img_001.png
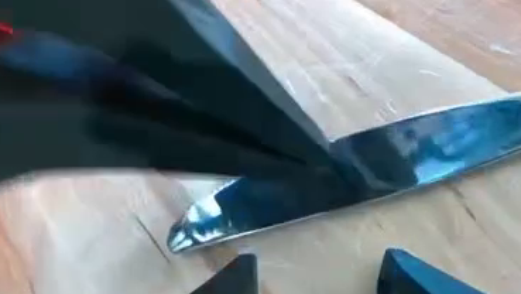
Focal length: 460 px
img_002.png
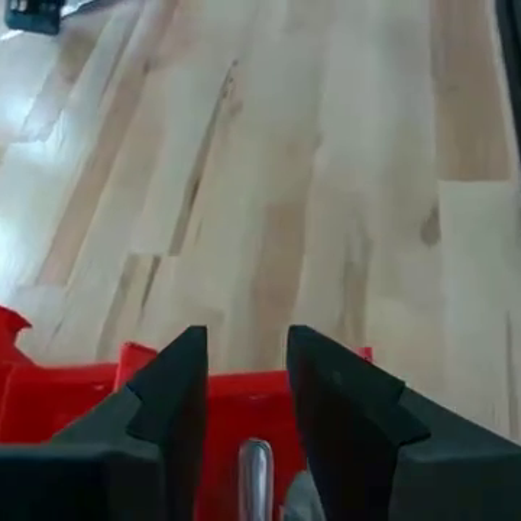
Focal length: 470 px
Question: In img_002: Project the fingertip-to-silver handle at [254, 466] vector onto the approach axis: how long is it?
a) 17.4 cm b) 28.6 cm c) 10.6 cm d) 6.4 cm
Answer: c) 10.6 cm

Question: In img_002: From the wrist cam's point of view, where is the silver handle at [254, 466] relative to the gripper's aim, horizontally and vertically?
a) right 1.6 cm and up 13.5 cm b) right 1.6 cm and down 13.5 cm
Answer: b) right 1.6 cm and down 13.5 cm

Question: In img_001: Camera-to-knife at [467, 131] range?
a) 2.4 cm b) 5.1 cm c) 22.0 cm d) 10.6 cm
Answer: d) 10.6 cm

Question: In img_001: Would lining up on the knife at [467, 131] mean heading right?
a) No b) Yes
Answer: b) Yes

